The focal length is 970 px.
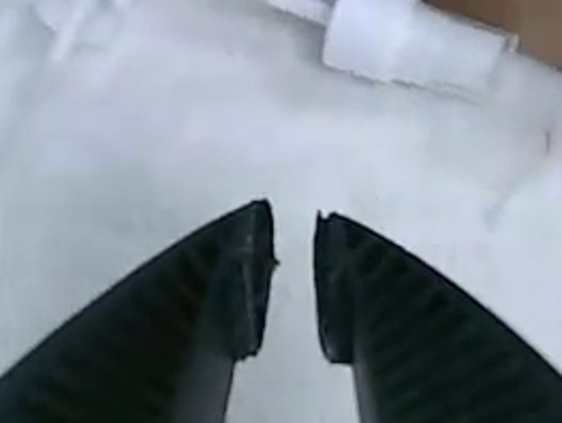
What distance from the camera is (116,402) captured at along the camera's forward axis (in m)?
0.100

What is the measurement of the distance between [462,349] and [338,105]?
13.2 centimetres

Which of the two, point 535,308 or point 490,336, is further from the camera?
point 535,308

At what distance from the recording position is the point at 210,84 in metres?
0.243

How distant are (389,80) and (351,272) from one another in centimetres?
11.5

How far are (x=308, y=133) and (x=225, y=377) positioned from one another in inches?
4.49

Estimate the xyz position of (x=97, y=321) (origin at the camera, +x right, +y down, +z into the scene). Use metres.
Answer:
(-0.021, 0.012, 0.112)

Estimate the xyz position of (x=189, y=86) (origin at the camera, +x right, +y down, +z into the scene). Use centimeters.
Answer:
(-2.3, -3.1, 24.3)

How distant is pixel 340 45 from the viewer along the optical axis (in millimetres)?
230

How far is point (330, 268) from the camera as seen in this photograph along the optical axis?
0.130 m

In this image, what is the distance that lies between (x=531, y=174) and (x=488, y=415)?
13.1 centimetres

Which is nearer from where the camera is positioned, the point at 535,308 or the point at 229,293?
the point at 229,293

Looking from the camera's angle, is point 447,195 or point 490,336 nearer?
point 490,336

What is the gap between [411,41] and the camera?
230 mm

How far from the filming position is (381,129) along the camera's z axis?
23.0 cm

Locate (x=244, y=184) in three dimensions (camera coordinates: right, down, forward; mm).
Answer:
(-8, -6, 226)

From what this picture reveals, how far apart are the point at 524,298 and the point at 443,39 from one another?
0.066 metres

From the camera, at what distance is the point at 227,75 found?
9.59 inches

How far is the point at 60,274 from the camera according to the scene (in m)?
0.220

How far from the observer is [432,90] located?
0.765 feet
